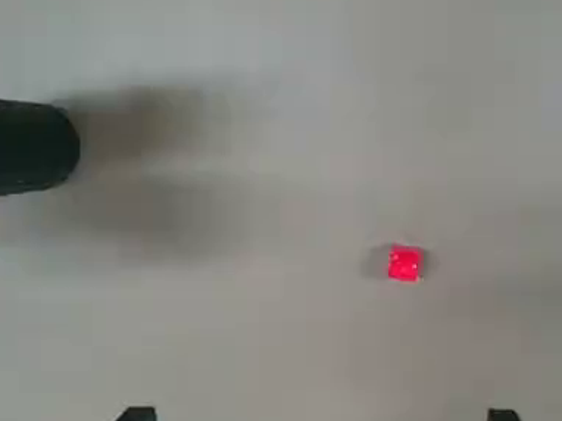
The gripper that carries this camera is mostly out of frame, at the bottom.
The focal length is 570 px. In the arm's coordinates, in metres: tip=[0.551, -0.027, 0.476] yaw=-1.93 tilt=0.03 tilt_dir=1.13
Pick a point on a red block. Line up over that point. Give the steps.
Red block: at (406, 258)
Spot straight below the gripper: (368, 225)
Offset right in the picture: about 0.041 m
Offset up in the picture: about -0.032 m
Picture right, in the arm's axes = (cos(yaw), sin(yaw)) = (cos(-1.93), sin(-1.93)) = (-0.352, -0.936)
Picture up, in the arm's axes = (-sin(yaw), cos(yaw)) = (0.936, -0.352)
Move = offset right * picture right + offset up * picture up = 0.041 * (-0.352, -0.936) + (-0.032) * (0.936, -0.352) = (-0.044, -0.027) m
Goal = tip + move = (0.551, -0.027) + (-0.044, -0.027) = (0.507, -0.054) m
Length of the move = sqrt((-0.044)^2 + (-0.027)^2) = 0.052 m
Lined up before moving (within 0.02 m)? 0.052 >= 0.02, so no
